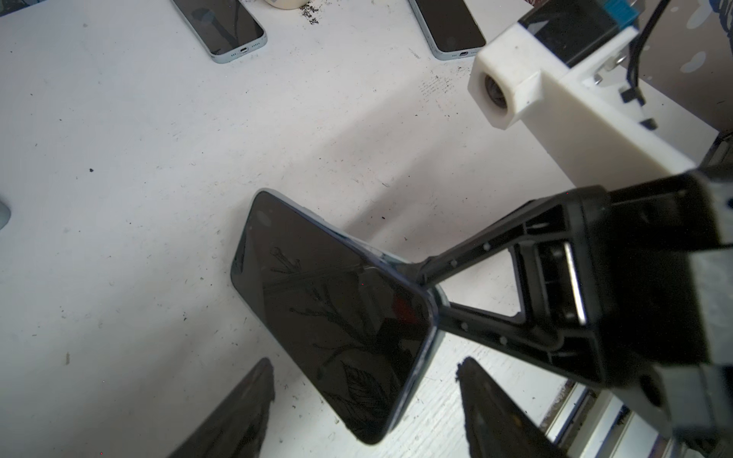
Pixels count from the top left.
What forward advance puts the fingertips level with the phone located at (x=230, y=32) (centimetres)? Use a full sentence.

To be level with the phone located at (x=230, y=32), the gripper must still advance 32.9 cm.

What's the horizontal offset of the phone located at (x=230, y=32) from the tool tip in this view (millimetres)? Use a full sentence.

The horizontal offset in the image from the tool tip to the phone located at (x=230, y=32) is 164 mm to the left.

